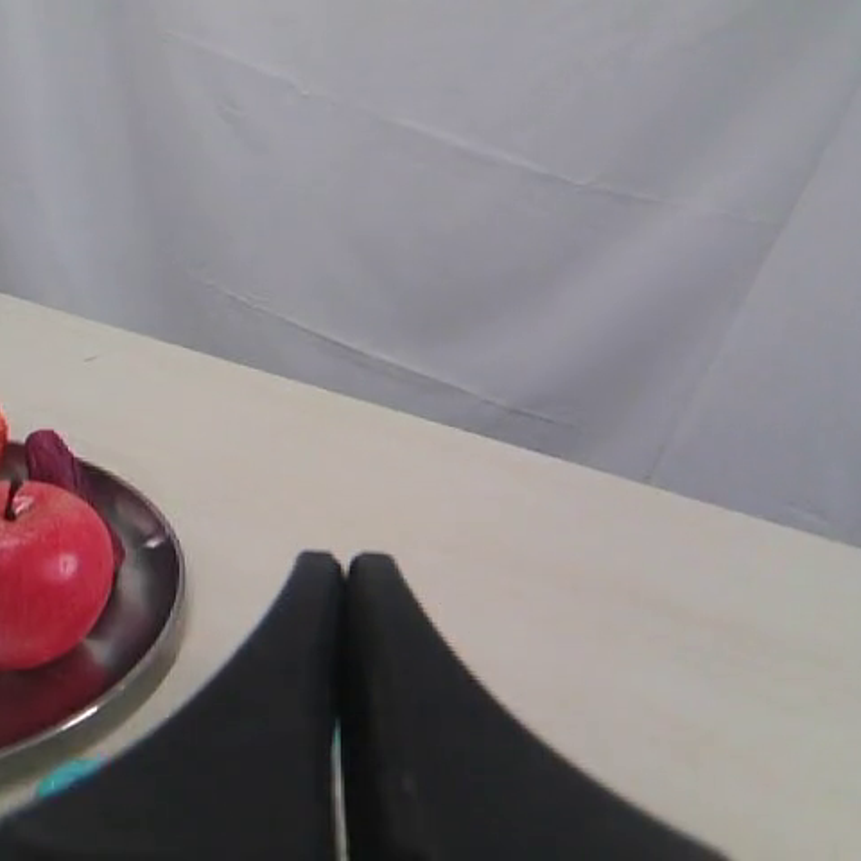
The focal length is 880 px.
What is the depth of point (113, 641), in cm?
41.5
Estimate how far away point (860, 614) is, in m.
0.562
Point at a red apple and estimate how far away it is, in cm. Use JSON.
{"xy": [13, 560], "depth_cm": 36.5}
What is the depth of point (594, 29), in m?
0.908
